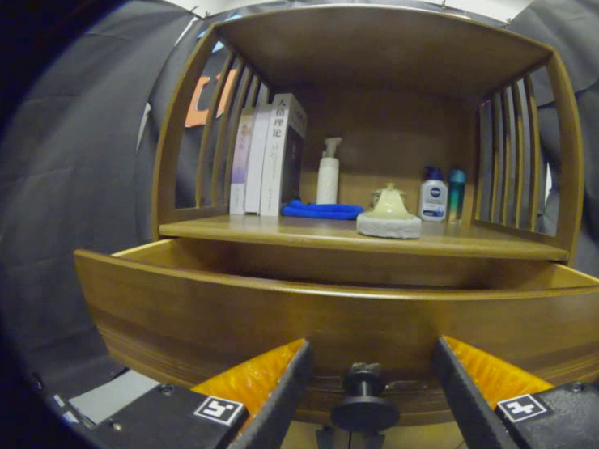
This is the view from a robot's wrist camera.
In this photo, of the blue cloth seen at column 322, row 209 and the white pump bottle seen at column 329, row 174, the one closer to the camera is the blue cloth.
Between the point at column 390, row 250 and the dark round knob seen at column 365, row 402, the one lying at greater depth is the point at column 390, row 250.
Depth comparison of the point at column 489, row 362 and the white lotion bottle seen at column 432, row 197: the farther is the white lotion bottle seen at column 432, row 197.
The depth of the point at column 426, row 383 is 12.5cm.
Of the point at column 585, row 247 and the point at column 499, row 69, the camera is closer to the point at column 499, row 69.
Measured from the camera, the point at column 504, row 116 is 35.0cm away.
